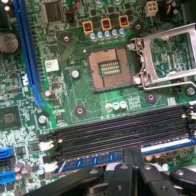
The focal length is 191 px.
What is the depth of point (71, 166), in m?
0.176
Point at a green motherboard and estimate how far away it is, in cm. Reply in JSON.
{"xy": [75, 98], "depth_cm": 19.4}
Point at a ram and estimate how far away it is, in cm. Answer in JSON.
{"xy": [168, 144], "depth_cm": 17.7}
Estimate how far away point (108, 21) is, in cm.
19.1
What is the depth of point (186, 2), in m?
0.202
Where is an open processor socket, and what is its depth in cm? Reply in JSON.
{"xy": [108, 69], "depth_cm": 19.5}
